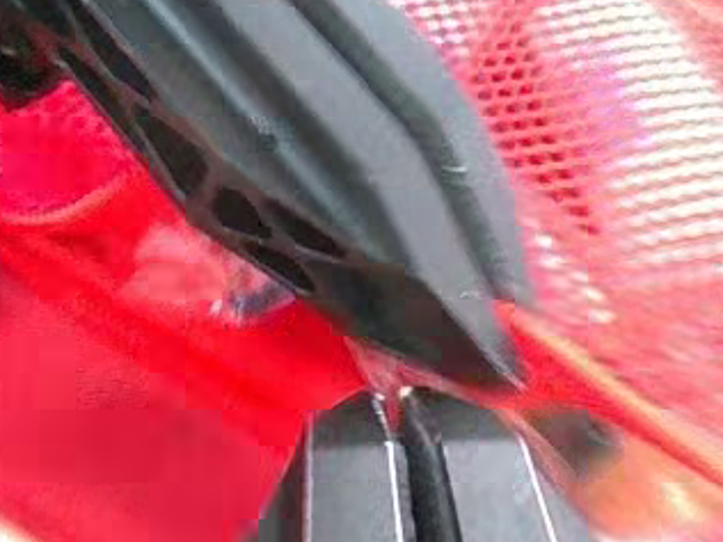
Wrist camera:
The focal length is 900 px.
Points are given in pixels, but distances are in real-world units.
* **pixel 335,533 → pixel 90,60 length:** 69mm.
* **pixel 689,232 → pixel 355,300 length:** 65mm.
* **pixel 545,14 → pixel 628,140 length:** 29mm.
* **depth reading for pixel 689,232:** 143mm.
* **pixel 310,142 range from camera:** 96mm.
* **pixel 628,140 distance from lens:** 153mm.
* **pixel 90,60 distance to camera:** 108mm.
* **pixel 545,14 range from camera:** 166mm.
